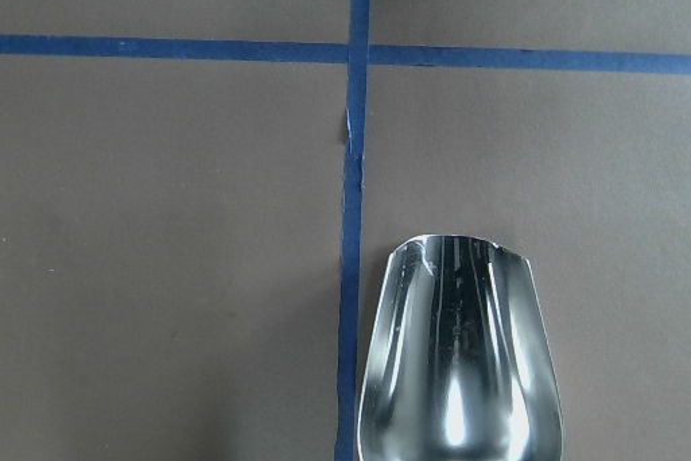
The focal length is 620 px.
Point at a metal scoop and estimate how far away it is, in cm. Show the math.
Location: (458, 440)
Opposite edges: (358, 423), (561, 423)
Apparent span = 561 − 358 = 203 px
Physical span ≈ 10.0 cm
Depth = focal length × physical span / apparent span = 620 × 10.0 / 203 = 30.5 cm
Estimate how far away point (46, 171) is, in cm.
32.6
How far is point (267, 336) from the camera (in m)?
0.33
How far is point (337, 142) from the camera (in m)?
0.33
